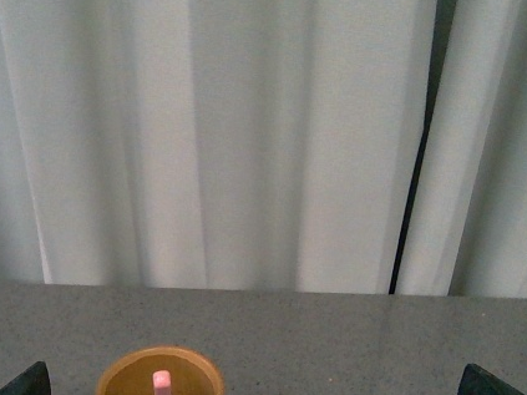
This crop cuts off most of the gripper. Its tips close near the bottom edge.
the pink chopstick position wrt fingertips = left by 2.6 cm, then down by 7.2 cm, then forward by 7.7 cm
